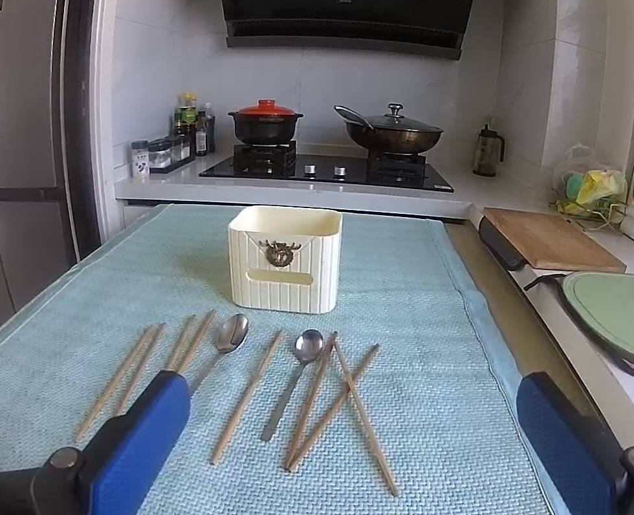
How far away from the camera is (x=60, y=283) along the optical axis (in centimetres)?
62.7

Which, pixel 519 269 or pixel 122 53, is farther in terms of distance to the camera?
pixel 122 53

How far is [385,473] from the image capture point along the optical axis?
32.5 cm

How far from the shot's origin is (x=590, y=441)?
0.07 metres

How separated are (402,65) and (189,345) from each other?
132.4cm

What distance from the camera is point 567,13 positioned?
2.668 feet

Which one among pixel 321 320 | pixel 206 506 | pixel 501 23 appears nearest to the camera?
pixel 206 506

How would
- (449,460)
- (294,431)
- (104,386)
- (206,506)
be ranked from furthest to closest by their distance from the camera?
(104,386)
(294,431)
(449,460)
(206,506)

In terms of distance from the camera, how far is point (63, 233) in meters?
1.09

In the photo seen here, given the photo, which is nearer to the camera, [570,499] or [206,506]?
[570,499]

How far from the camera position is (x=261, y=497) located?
0.30 m

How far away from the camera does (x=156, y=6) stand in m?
1.09

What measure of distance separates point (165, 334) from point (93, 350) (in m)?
0.11

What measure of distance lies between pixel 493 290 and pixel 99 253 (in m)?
0.79

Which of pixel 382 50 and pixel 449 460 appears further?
pixel 382 50

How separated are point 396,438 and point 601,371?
0.840ft

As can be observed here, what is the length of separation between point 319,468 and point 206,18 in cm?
163.4

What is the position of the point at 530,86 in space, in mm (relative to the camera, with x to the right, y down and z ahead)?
(675, -555, 1056)

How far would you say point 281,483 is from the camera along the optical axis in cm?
31.8

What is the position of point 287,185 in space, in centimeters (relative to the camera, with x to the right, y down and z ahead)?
(-8.1, -19.3, 106.0)

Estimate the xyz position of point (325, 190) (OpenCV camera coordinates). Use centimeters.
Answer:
(2.2, -17.6, 103.4)

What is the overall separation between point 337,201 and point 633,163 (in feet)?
2.73

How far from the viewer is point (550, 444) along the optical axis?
8.1 cm
